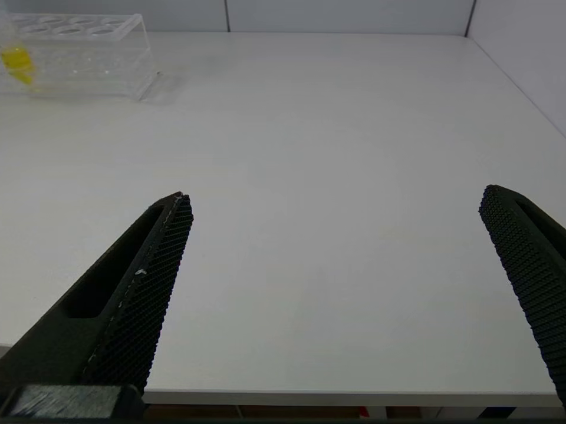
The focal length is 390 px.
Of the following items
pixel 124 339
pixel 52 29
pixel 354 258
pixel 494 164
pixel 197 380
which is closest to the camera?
pixel 124 339

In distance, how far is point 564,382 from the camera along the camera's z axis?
7.6 centimetres

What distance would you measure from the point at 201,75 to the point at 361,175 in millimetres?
306

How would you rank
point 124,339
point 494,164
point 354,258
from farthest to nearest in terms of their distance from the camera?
point 494,164 > point 354,258 > point 124,339

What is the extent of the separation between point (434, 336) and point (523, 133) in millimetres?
291

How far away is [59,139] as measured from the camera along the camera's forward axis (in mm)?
433

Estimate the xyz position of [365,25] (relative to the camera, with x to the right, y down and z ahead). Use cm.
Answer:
(14.2, -31.9, 64.9)

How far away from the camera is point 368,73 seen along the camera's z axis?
536 mm

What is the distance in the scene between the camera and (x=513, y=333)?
0.24 metres

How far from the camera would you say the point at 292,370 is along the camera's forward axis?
0.23 metres

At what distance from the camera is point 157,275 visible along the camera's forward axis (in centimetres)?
9.5

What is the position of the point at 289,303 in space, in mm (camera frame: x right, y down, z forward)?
(5, 63, 264)

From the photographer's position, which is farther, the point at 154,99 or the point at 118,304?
the point at 154,99

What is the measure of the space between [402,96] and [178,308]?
37.7 cm

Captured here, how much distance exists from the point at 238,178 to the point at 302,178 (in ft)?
0.20

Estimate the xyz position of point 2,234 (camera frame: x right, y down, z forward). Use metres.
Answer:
(-0.230, 0.018, 0.328)

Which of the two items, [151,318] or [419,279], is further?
[419,279]

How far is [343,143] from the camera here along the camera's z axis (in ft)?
1.33

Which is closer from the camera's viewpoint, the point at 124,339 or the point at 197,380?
the point at 124,339

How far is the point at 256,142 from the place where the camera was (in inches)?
16.35

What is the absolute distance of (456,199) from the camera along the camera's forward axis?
33.3 centimetres

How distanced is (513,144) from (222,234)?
12.46 inches

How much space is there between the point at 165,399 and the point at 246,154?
241mm
